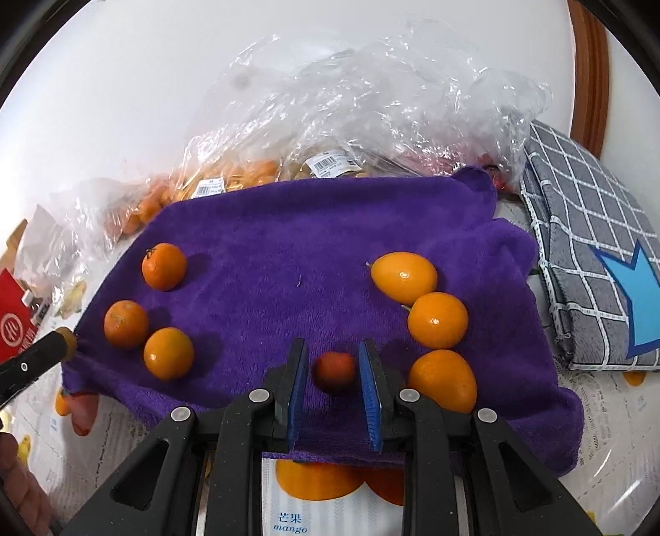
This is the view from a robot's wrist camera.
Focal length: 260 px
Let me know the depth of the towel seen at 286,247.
0.216 m.
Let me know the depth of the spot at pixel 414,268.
0.144 m.
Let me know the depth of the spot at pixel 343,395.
0.120 m.
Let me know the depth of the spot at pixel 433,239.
0.184 m.
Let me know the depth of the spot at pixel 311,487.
0.090 m.
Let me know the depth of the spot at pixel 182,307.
0.181 m.
